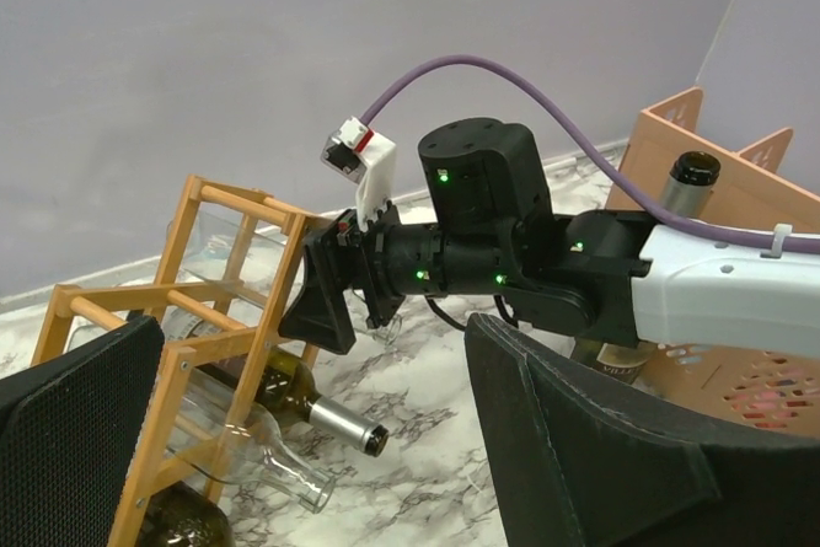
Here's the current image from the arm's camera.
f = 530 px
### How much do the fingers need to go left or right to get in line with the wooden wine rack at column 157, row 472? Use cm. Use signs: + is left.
12.1

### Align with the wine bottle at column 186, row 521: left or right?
left

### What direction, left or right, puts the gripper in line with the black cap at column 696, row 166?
right

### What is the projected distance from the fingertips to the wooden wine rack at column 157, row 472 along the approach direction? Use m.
0.046

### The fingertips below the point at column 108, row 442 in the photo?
no

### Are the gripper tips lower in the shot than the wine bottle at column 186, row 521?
no

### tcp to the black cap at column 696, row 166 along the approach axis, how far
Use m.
0.205

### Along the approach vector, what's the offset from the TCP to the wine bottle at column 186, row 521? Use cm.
2.7

